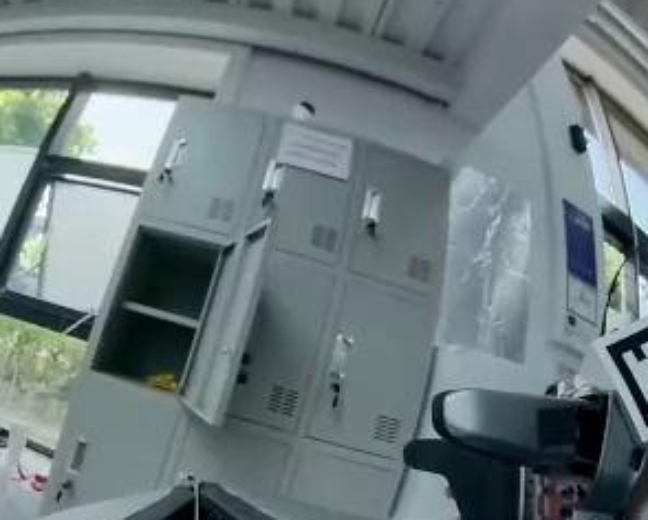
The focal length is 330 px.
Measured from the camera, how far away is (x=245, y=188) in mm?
927

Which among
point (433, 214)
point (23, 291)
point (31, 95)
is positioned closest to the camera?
point (433, 214)

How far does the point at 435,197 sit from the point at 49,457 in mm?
1885

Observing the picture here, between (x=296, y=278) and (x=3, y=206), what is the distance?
5.855 ft

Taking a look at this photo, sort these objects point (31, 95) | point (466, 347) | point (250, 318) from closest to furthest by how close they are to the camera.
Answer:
point (250, 318), point (466, 347), point (31, 95)

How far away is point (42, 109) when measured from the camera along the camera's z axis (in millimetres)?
1579

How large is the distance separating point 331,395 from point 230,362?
353 mm

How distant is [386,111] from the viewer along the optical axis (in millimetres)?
1785

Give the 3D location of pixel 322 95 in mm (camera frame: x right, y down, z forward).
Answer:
(32, -818, 1698)

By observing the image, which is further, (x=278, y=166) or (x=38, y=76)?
(x=38, y=76)

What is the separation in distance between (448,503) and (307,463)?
43.0 centimetres

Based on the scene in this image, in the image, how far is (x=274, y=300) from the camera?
0.85 metres

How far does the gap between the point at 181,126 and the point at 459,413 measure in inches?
40.47

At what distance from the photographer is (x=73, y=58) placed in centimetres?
152.9

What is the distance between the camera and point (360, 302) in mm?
921

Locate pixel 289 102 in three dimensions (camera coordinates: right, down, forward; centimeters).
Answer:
(-12.7, -76.6, 162.5)

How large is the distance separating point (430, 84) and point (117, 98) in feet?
5.82

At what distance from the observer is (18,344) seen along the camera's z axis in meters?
1.15

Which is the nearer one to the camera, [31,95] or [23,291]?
[23,291]

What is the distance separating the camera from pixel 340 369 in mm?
851

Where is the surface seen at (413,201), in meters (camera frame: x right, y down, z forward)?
(0.270, -0.175, 1.078)

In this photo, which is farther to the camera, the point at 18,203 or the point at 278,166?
the point at 18,203

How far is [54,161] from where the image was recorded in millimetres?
1417
